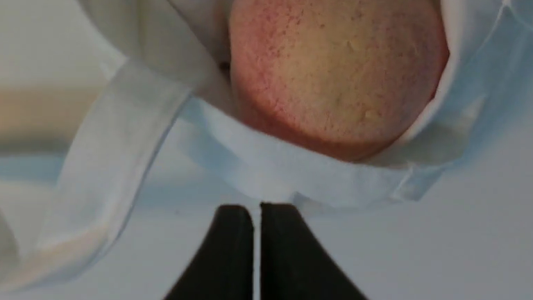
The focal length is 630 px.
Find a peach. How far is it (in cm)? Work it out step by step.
Position in the image: (335, 55)
Edge pixels: (231, 16), (436, 90)
Size in the image = sqrt((436 - 231)^2 + (90 - 16)^2) = 218 px
Real size: about 7.6 cm
Depth = focal length * real size / size in the image = 630 * 7.6 / 218 = 22.0 cm
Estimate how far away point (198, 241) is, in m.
0.296
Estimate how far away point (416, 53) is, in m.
0.209
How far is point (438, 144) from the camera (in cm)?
24.1
